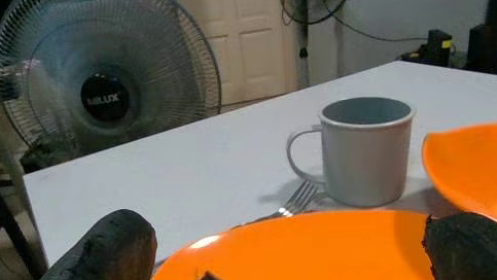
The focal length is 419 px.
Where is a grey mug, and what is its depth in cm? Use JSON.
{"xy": [365, 148], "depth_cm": 32.9}
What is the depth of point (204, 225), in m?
0.37
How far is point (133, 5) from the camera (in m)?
0.78
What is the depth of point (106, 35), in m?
0.79
